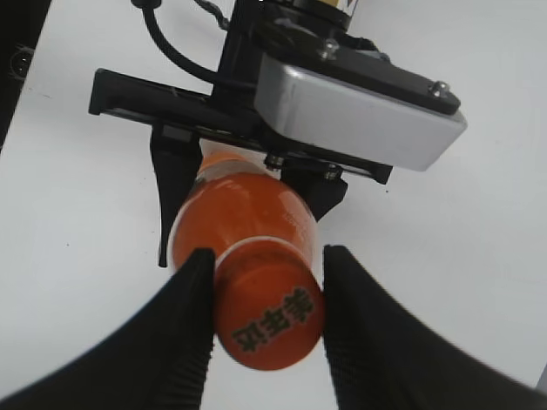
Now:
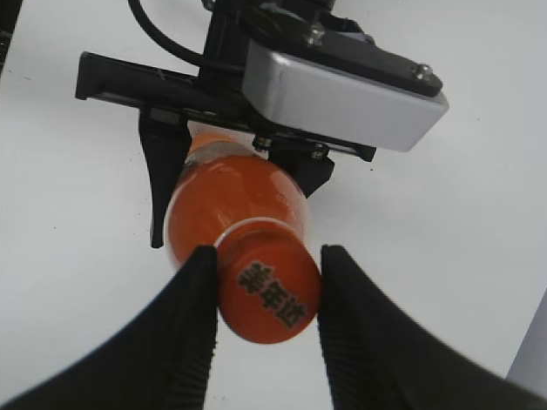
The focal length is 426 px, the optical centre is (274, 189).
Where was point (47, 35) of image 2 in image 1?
[67, 53]
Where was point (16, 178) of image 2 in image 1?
[29, 193]
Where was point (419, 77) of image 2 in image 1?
[436, 94]
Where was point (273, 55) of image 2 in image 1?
[285, 68]
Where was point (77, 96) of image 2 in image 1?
[90, 111]
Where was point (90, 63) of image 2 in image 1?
[104, 79]
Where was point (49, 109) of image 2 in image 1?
[65, 125]
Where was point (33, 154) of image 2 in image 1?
[48, 169]
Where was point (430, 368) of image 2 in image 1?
on the gripper
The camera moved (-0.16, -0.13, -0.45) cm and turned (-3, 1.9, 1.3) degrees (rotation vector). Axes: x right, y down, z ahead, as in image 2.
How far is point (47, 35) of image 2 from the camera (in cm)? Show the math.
Same point in image 1: (67, 53)
Lens distortion: small
With the camera's turn undone = (67, 53) rotated by (3, -1.9, -1.3) degrees = (42, 30)
Parallax in x = 42 - 47 = -5 px, too small to triangulate
Estimated depth ~ 29.4 cm
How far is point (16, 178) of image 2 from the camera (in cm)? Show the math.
Same point in image 1: (29, 193)
Lens distortion: small
With the camera's turn undone = (29, 193) rotated by (3, -1.9, -1.3) degrees = (10, 176)
Parallax in x = 10 - 16 = -6 px, too small to triangulate
Estimated depth ~ 30.5 cm
